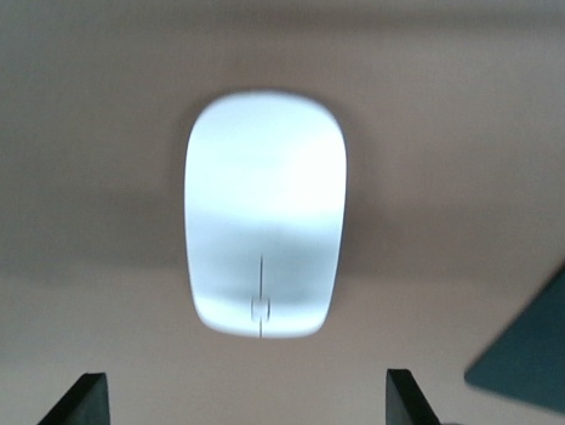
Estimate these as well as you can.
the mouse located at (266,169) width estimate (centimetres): 6.0
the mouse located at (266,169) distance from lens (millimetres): 168
